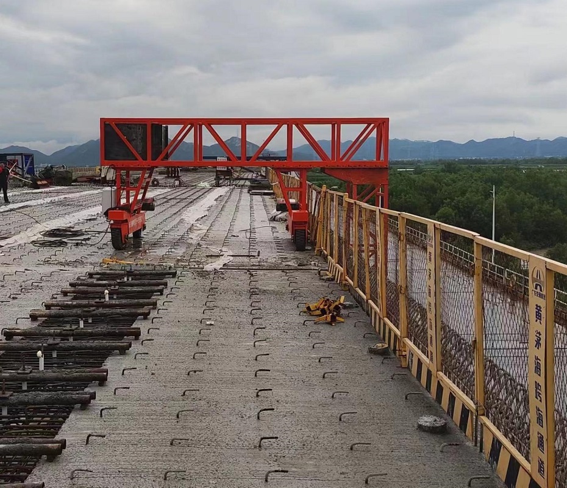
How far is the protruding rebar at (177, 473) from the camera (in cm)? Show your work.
Edge pixels: (163, 475), (185, 473)
True size ≈ 14.9 cm
Size in pixels = √((185 − 163)² + (475 − 473)²) = 22 px
Focal length ≈ 710 px
Distance = focal length × true size / size in pixels = 710 × 14.9 / 22 = 480.9 cm
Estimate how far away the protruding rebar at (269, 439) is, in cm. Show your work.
Edge pixels: (257, 446), (277, 436)
True size ≈ 16.7 cm
Size in pixels = √((277 − 257)² + (446 − 436)²) = 22 px
Distance = focal length × true size / size in pixels = 710 × 16.7 / 22 = 539.0 cm
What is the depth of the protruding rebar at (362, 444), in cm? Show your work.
Edge pixels: (349, 448), (371, 442)
True size ≈ 16.4 cm
Size in pixels = √((371 − 349)² + (448 − 442)²) = 23 px
Distance = focal length × true size / size in pixels = 710 × 16.4 / 23 = 506.3 cm
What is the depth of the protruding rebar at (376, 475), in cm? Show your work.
Edge pixels: (364, 483), (386, 472)
True size ≈ 16.1 cm
Size in pixels = √((386 − 364)² + (483 − 472)²) = 25 px
Distance = focal length × true size / size in pixels = 710 × 16.1 / 25 = 457.2 cm
